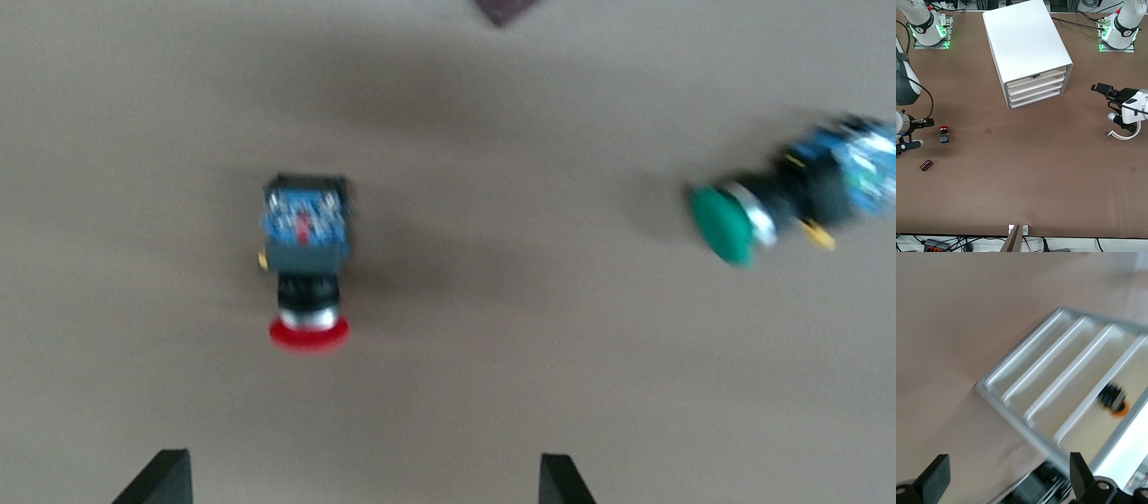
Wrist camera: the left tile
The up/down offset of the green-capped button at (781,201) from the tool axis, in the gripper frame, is 7.0 cm up.
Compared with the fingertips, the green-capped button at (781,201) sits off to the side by 17.1 cm right.
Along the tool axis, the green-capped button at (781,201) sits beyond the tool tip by 9.4 cm.
